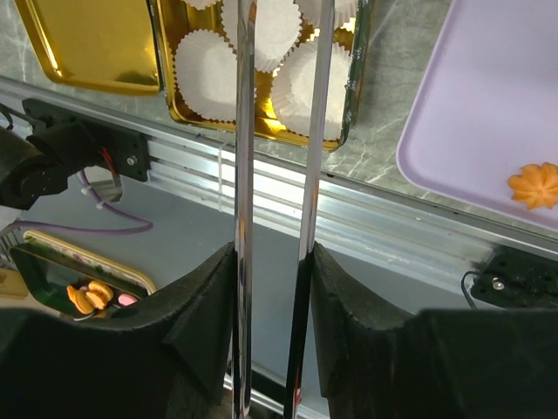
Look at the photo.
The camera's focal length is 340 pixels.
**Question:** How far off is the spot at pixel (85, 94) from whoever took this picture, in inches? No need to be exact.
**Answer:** about 17 inches

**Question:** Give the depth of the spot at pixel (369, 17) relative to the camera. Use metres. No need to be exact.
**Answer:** about 0.24 metres

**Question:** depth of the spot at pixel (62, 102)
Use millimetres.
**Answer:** about 445 millimetres

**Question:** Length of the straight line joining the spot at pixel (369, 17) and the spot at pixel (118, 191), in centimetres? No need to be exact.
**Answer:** about 41 centimetres

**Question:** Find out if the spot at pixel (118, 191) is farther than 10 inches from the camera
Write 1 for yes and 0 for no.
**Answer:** 1

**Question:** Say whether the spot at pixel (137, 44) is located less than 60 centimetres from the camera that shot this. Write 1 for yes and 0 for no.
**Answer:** 1

